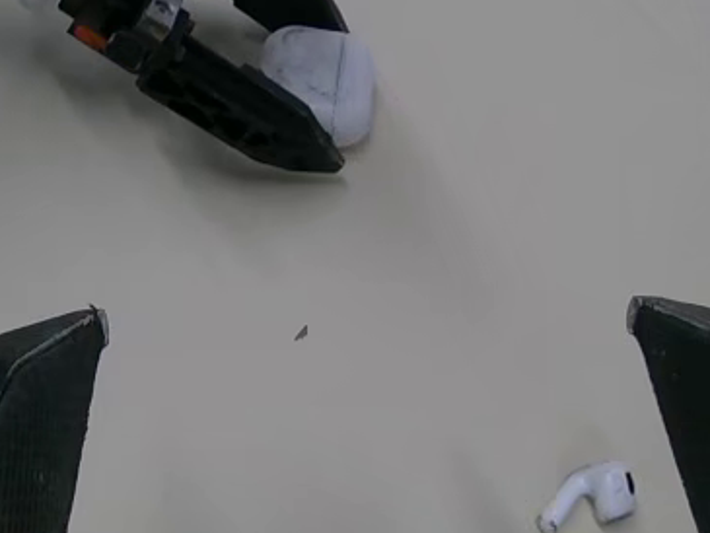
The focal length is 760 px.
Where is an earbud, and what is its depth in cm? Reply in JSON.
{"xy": [607, 483], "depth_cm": 22.8}
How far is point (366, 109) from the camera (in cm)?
28.8
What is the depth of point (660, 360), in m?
0.096
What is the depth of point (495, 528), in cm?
22.0
